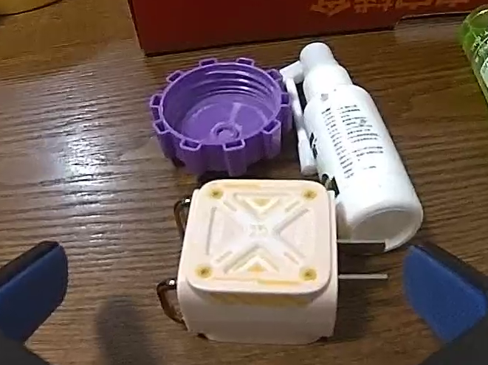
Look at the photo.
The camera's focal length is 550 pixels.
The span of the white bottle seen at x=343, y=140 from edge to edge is 3.3 cm.
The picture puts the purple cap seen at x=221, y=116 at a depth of 22.0 cm.
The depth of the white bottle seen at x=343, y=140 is 18.2 cm.
